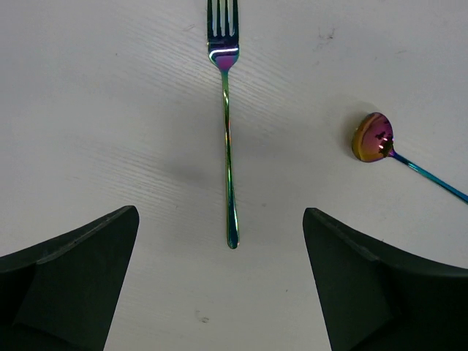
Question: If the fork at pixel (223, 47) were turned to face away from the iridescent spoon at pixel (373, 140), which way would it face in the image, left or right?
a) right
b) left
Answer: b)

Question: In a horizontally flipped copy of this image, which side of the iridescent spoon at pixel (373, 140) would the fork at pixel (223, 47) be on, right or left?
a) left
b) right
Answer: b)

